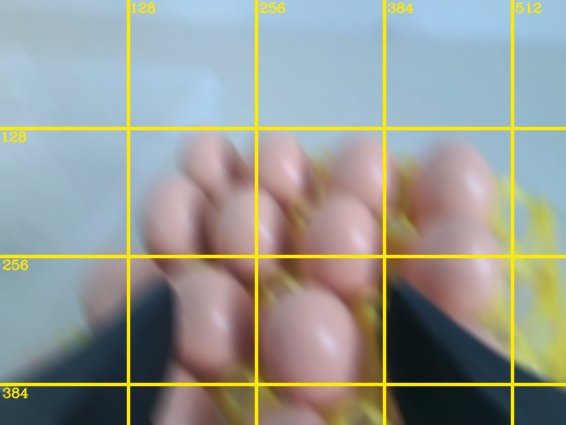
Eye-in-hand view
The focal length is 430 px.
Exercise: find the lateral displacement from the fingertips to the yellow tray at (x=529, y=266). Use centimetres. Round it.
Right: 13 cm.
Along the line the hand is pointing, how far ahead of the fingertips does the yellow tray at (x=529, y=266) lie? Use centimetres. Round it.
9 cm.
